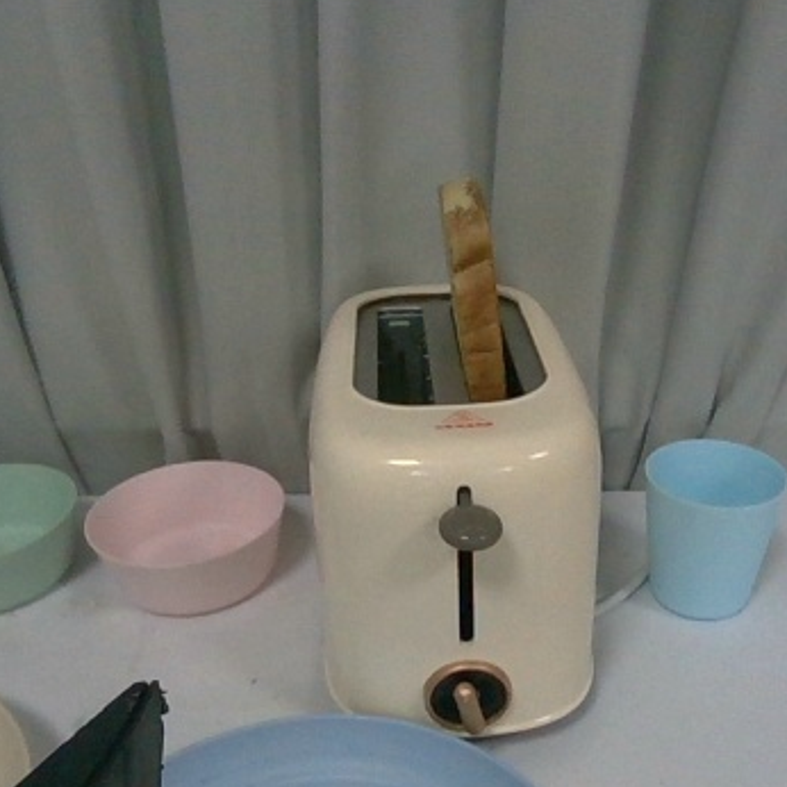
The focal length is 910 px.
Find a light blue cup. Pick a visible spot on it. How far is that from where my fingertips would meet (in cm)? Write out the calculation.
Where the fingertips would meet: at (495, 687), depth ≈ 10.0 cm
Light blue cup: at (724, 512), depth ≈ 46.2 cm
Ahead = object depth − fingertip depth = 46.2 − 10.0 = 36.2 cm
Right of the fingertips ≈ 14.5 cm
Down from the fingertips ≈ -0.8 cm
Distance = √(ahead² + right² + down²) = √(36.2² + 14.5² + (-0.8)²) = 39.0 cm
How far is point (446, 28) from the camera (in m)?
0.461
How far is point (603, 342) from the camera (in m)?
0.558
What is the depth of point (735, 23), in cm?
46.1
